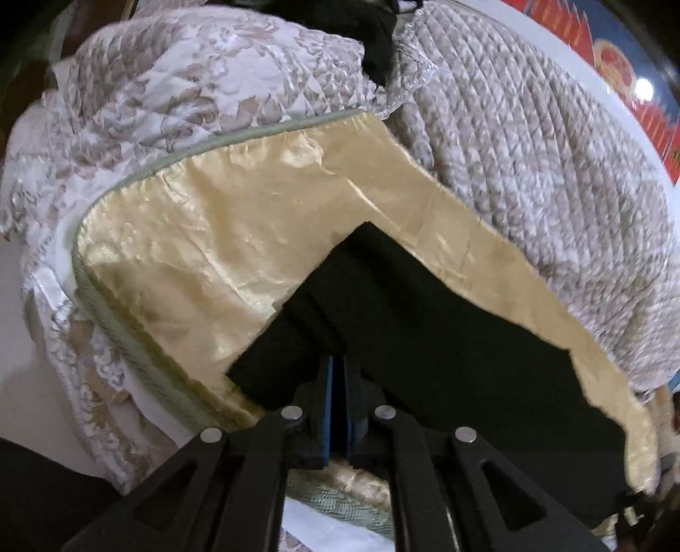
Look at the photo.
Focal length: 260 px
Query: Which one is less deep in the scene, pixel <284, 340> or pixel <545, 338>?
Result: pixel <284, 340>
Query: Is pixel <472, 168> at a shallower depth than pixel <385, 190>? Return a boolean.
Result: false
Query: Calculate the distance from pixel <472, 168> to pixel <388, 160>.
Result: approx. 0.193 metres
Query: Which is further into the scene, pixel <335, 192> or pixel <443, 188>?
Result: pixel <443, 188>
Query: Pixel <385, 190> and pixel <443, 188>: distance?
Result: approx. 0.186 metres
